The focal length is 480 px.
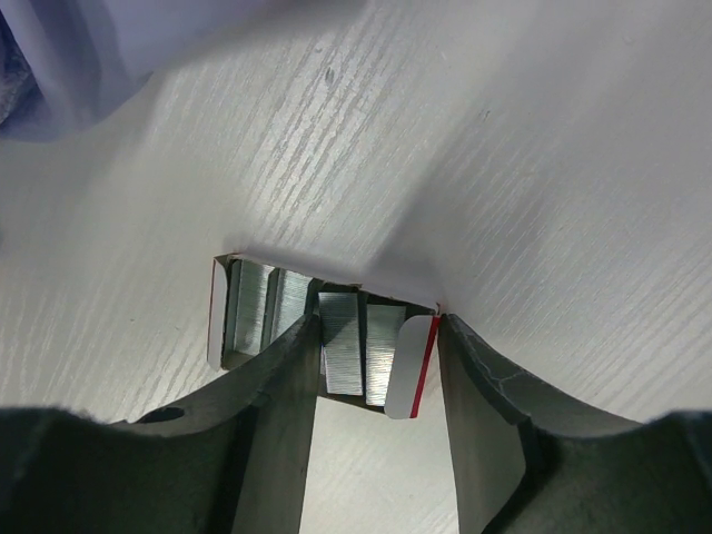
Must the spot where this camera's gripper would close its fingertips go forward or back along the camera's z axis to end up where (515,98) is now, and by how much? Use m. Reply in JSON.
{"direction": "back", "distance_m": 0.024}

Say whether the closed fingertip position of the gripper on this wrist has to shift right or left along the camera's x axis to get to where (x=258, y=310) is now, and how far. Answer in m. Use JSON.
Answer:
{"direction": "left", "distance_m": 0.038}

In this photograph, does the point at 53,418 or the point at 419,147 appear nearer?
the point at 53,418

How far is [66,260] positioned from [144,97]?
0.067 metres

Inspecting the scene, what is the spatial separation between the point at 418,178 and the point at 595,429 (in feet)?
0.298

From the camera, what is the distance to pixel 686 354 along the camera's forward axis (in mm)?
139

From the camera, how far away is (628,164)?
0.409 ft

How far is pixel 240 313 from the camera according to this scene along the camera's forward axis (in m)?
0.160

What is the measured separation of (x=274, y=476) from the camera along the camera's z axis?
0.081 metres

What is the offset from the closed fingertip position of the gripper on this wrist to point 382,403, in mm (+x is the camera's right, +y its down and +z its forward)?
(2, 27, 8)

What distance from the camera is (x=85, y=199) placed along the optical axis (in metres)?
0.164

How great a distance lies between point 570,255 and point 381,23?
0.083m

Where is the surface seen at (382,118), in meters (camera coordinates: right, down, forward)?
(0.008, -0.042, 0.134)

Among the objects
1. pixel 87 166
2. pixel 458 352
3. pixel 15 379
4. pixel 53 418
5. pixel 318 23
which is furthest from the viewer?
pixel 15 379

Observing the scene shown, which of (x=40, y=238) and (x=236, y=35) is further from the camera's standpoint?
(x=40, y=238)

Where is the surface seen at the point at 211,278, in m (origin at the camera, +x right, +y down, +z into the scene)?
(-0.047, 0.004, 0.162)

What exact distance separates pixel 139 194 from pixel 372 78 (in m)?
0.084

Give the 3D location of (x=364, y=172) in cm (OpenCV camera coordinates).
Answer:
(0.3, -2.7, 14.1)

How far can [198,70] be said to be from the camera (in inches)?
5.55

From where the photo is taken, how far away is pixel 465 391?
9.1 cm

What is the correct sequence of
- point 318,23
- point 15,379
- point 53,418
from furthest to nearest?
point 15,379 > point 318,23 > point 53,418

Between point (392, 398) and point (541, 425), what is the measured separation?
95 mm

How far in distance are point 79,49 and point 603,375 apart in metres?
0.170

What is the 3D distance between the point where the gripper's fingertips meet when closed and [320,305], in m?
0.019

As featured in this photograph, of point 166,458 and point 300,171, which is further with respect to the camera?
point 300,171

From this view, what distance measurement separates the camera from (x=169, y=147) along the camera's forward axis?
15.1 centimetres

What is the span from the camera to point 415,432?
0.169 m
